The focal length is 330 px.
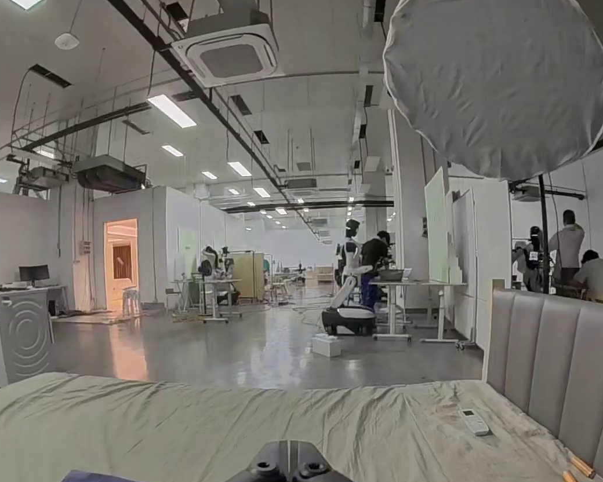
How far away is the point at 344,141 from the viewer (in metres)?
8.617

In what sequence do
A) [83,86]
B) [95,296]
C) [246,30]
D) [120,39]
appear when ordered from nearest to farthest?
[246,30] → [120,39] → [83,86] → [95,296]

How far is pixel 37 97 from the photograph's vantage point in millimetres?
5533

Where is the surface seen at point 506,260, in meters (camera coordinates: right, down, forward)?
(1.721, 0.094, 2.437)

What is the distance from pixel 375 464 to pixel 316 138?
8.797 metres

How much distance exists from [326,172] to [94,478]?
27.929 ft

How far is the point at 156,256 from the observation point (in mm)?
7064

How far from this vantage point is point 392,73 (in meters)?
1.166

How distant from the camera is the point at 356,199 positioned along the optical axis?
7936mm

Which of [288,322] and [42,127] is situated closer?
[288,322]

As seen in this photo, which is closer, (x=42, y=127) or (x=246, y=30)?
(x=246, y=30)

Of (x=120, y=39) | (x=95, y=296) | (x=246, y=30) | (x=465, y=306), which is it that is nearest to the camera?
(x=246, y=30)

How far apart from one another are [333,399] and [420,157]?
602.2cm

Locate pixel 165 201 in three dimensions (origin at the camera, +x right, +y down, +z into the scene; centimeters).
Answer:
(-309.8, -100.0, 718.5)

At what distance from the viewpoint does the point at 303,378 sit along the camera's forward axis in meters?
2.569

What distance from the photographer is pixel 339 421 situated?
2.690ft

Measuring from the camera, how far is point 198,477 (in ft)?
1.770

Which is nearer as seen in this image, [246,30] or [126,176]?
[246,30]

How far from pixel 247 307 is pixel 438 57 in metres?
6.552

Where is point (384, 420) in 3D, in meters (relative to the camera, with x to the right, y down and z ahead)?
(0.240, 0.496, 0.809)

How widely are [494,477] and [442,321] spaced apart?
352.7cm

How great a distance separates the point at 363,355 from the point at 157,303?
5.380m

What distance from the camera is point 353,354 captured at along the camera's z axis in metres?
3.323
